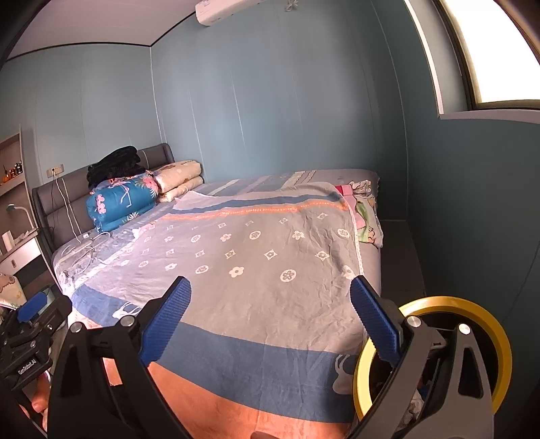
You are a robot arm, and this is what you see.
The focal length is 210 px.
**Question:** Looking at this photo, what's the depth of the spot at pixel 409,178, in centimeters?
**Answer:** 137.0

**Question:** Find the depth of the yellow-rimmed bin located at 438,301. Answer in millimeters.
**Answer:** 247

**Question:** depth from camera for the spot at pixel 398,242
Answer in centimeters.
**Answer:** 130.3

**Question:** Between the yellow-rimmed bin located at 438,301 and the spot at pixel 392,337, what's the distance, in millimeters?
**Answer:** 314

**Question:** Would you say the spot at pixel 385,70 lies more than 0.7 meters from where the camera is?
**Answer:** Yes.

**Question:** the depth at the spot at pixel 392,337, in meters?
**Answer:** 0.064

